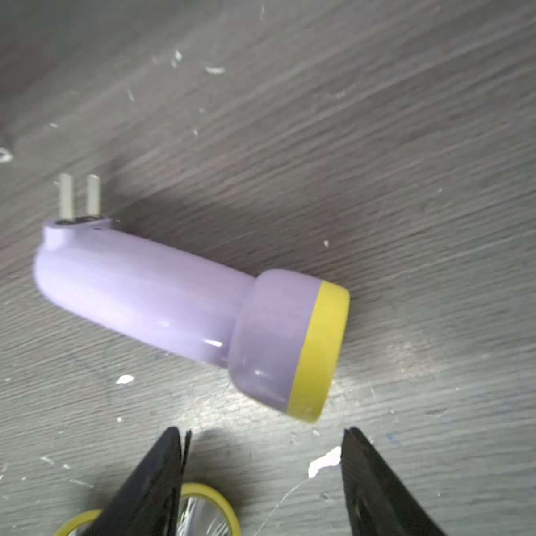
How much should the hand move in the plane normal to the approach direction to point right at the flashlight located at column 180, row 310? 1.3 inches to the left, then 1.2 inches up
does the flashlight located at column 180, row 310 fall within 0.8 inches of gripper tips nope
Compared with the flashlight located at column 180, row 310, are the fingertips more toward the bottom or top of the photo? bottom
